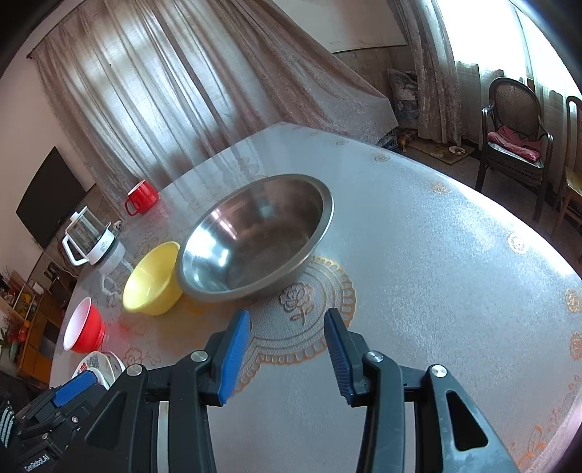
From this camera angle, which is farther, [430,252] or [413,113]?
[413,113]

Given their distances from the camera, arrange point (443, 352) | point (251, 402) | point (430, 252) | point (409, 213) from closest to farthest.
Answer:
point (443, 352)
point (251, 402)
point (430, 252)
point (409, 213)

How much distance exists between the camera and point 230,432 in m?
0.133

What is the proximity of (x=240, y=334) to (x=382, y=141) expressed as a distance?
2065mm

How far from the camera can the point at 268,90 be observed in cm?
130.3

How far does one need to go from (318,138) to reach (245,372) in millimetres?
481

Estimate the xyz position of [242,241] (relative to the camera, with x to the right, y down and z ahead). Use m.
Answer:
(-0.055, -0.015, 0.277)

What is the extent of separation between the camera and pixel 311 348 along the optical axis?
0.165m

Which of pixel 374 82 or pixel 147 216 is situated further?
pixel 374 82

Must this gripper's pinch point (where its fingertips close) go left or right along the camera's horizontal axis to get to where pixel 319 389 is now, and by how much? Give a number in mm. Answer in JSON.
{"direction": "right", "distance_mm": 23}

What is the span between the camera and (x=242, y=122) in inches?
59.58

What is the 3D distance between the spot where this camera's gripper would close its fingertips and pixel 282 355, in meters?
0.061

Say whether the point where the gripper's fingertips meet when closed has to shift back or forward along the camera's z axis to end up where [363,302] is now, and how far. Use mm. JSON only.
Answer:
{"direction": "forward", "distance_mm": 45}

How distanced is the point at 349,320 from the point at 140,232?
572mm

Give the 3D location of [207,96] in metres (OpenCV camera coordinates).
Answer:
(-0.591, -1.173, 1.293)

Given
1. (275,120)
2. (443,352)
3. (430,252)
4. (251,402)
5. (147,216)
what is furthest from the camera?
(275,120)

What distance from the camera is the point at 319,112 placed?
53.26 inches

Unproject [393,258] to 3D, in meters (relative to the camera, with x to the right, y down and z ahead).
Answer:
(0.098, 0.004, 0.191)

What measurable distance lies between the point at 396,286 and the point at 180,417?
0.581ft

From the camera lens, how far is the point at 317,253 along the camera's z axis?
231 millimetres

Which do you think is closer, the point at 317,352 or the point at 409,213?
the point at 317,352

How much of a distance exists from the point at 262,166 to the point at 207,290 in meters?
0.342

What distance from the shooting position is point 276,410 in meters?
0.138

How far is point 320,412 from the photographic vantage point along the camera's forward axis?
12.7 cm

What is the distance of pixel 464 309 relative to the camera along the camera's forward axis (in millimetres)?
131

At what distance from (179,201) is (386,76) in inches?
98.30

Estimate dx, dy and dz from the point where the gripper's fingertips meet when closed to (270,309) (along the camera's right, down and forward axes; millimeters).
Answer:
(-16, 15, 76)
